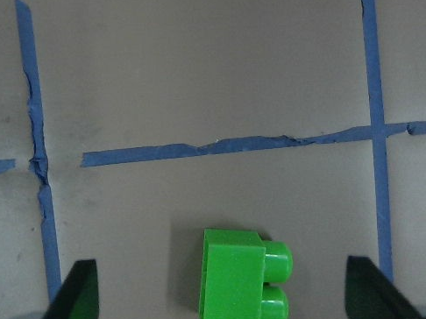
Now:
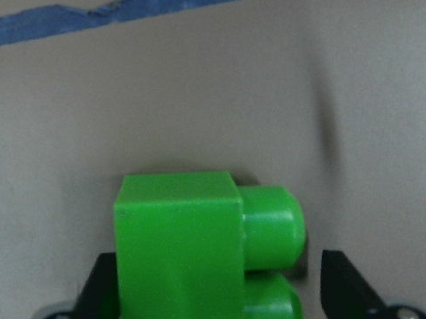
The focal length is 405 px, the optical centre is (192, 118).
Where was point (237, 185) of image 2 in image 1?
[262, 240]
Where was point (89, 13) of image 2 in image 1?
[198, 149]
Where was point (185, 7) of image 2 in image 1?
[243, 150]
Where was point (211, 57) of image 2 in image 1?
[253, 174]
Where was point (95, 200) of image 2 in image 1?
[188, 239]
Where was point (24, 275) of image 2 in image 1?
[146, 275]
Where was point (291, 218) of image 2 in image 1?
[287, 258]
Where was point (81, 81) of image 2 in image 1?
[189, 180]
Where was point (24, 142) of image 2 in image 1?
[158, 207]
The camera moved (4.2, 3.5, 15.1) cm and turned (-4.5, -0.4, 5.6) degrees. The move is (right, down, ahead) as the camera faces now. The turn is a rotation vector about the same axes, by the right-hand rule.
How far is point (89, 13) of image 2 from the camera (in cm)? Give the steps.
In image 1: (198, 149)
Lens distortion: small
With the camera's turn undone = (198, 149) rotated by (4.5, 0.4, -5.6) degrees = (202, 116)
Disparity in x = 202 - 89 = 113 px
Pixels from centre = 202 - 192 = 10 px
Depth = (focal length · move right - pixels from centre · move ahead) / disparity = (405 · 4.2 - 10 · 15.1) / 113 = (1701 - 151) / 113 = 1550 / 113 = 13.7 cm
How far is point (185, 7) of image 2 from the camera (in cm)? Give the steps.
In image 1: (243, 150)
Lens distortion: small
With the camera's turn undone = (243, 150) rotated by (4.5, 0.4, -5.6) degrees = (247, 113)
Disparity in y = 113 - 7 = 106 px
Pixels from centre = 113 - 118 = -5 px
Depth = (focal length · move down - pixels from centre · move ahead) / disparity = (405 · 3.5 - (-5) · 15.1) / 106 = (1417.5 - (-75.5)) / 106 = 1493 / 106 = 14.1 cm
